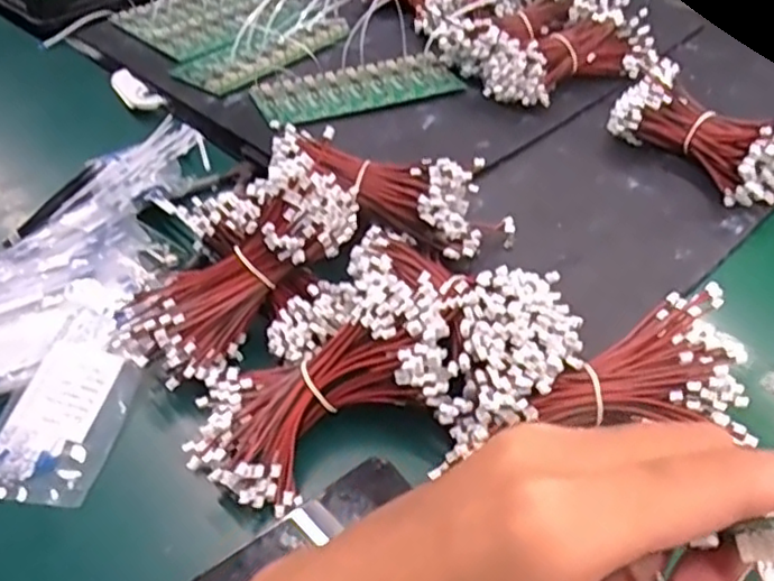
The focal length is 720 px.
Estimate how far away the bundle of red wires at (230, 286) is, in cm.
49.6
